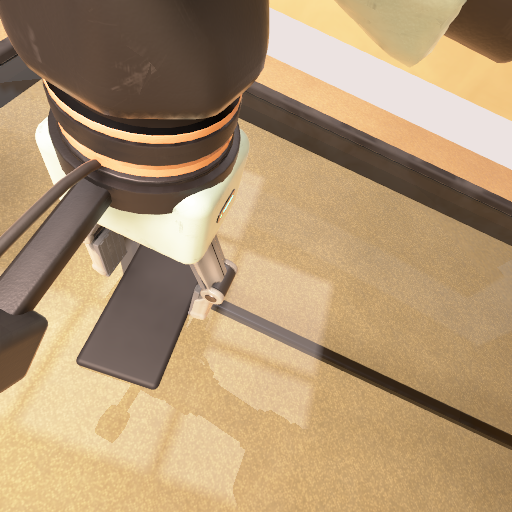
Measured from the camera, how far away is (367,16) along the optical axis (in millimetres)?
53

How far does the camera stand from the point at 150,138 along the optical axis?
3.91 inches

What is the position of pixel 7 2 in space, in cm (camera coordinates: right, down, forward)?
(-5.3, -5.4, 7.3)

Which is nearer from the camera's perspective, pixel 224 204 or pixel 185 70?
pixel 185 70

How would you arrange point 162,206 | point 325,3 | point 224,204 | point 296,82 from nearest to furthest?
point 162,206, point 224,204, point 296,82, point 325,3

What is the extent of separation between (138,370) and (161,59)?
0.215 metres

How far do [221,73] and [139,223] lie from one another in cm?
7.6

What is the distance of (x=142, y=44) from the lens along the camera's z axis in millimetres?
73

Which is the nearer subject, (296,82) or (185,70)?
(185,70)

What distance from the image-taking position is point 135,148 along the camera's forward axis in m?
0.101

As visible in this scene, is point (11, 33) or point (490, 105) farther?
point (490, 105)

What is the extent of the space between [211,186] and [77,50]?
0.061 m

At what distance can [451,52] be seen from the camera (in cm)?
190.4

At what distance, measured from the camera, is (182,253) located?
150 millimetres

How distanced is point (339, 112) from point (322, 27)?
722 mm

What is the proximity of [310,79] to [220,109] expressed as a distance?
192.8cm

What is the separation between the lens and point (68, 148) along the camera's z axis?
11.5 centimetres

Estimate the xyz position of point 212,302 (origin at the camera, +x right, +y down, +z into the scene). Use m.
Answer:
(-0.027, 0.029, 0.214)

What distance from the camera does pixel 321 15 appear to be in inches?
78.47

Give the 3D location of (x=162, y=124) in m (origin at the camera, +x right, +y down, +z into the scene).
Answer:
(-0.027, -0.038, 0.100)

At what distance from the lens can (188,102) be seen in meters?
0.088

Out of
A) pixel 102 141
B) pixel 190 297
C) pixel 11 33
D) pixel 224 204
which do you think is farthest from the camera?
pixel 190 297

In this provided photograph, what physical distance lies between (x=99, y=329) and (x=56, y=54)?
20.9 cm
